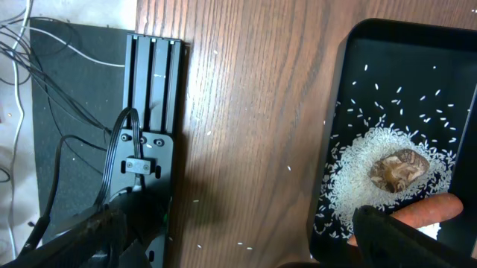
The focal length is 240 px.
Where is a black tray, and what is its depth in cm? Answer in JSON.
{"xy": [343, 112], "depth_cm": 28.5}
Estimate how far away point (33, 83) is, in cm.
78.7
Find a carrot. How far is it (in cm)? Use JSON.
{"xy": [440, 212], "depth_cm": 27.7}
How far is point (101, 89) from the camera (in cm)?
78.6
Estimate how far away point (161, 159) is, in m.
0.27
